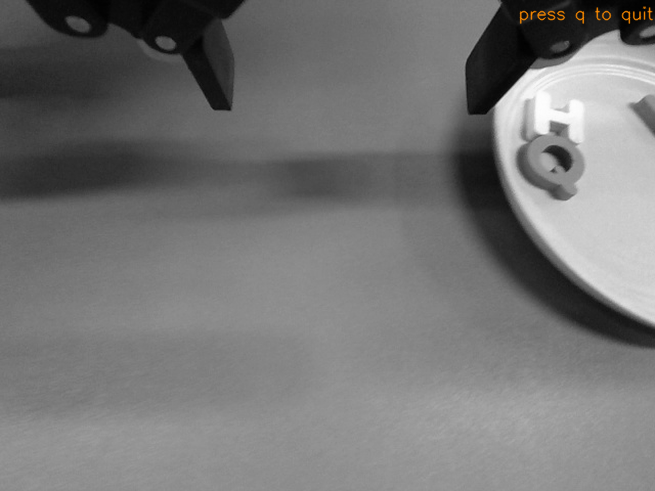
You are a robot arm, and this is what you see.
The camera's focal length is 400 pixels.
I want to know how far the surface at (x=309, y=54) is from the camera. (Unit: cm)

About 25 cm

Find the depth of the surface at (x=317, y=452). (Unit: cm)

About 17 cm

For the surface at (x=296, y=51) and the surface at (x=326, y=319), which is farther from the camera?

The surface at (x=296, y=51)

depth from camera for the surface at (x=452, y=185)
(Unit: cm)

About 22 cm

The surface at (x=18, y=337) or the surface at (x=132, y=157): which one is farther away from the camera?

The surface at (x=132, y=157)

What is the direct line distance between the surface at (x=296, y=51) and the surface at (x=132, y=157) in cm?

About 12 cm

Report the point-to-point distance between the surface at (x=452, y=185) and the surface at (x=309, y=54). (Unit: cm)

About 12 cm

